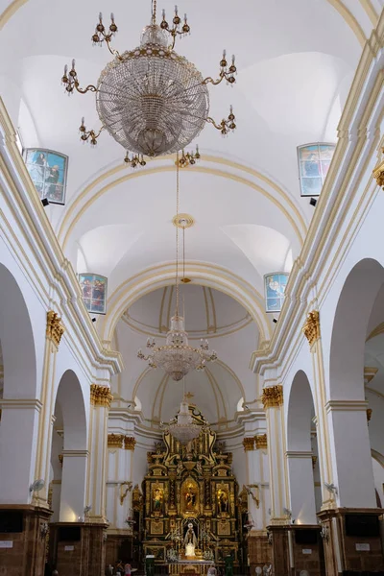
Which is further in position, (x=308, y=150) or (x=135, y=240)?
(x=135, y=240)

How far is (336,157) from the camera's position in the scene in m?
9.65

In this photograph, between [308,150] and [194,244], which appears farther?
[194,244]

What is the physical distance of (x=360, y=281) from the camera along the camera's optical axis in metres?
10.3

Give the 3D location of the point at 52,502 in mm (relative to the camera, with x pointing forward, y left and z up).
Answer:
(20500, 4493, -6901)

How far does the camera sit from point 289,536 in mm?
15250

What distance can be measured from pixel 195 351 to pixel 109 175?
179 inches

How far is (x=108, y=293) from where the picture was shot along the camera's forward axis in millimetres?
18547

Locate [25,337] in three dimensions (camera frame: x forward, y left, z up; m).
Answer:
(11.44, 2.99, -0.89)

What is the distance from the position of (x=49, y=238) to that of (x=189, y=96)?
5752 millimetres

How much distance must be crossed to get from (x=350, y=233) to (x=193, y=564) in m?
15.2

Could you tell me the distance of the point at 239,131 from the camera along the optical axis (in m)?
12.8

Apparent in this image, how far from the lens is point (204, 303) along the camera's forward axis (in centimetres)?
2586

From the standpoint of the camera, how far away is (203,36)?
10.3 m

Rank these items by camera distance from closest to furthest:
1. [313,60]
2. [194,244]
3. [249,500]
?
[313,60], [194,244], [249,500]

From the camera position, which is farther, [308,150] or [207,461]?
[207,461]

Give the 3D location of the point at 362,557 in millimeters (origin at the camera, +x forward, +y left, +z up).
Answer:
(10180, -2722, -4301)

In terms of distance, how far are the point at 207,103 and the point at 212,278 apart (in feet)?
41.2

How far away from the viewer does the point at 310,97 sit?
1141cm

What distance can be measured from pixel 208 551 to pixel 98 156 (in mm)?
17289

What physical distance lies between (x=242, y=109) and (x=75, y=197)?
13.5 ft

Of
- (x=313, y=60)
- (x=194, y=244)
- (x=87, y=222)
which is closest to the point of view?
(x=313, y=60)

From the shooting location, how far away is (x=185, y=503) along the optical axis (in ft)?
87.7
